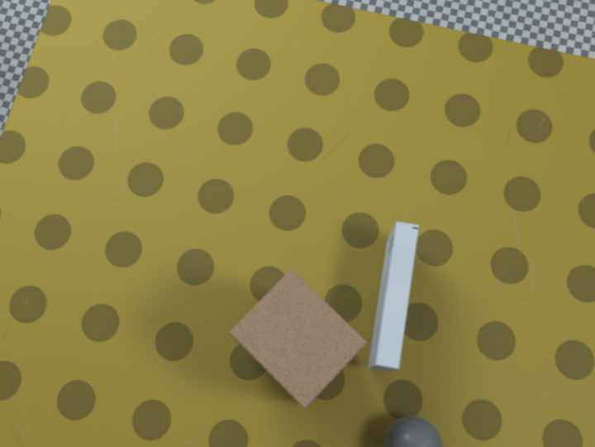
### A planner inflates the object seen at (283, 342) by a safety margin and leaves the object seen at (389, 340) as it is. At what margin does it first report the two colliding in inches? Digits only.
0.4

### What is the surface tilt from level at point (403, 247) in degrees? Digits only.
0

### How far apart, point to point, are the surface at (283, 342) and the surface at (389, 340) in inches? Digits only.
3.8

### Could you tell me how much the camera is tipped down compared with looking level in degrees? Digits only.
76

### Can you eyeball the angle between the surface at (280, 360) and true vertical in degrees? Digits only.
90

